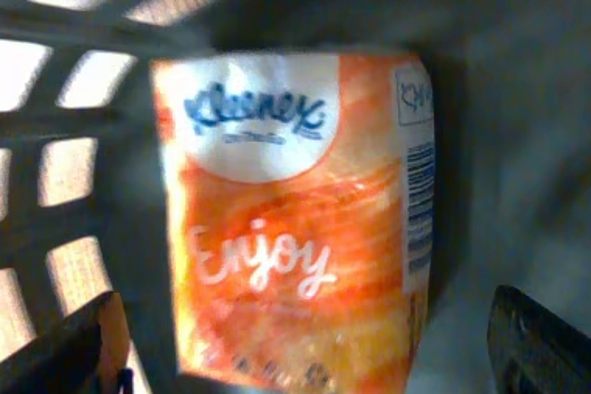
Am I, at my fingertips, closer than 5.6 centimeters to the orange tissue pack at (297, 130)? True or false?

True

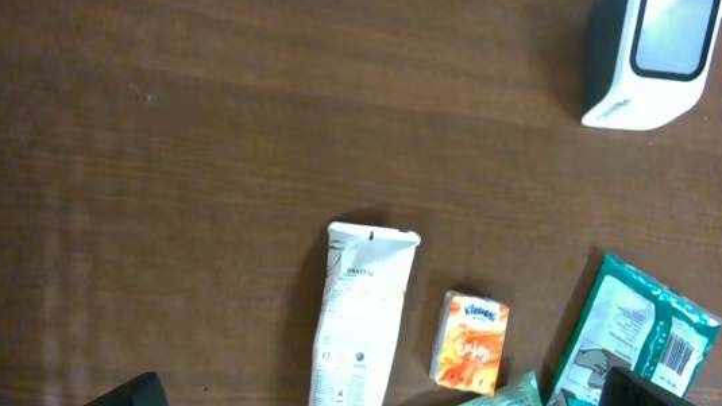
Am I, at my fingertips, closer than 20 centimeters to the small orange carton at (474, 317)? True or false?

False

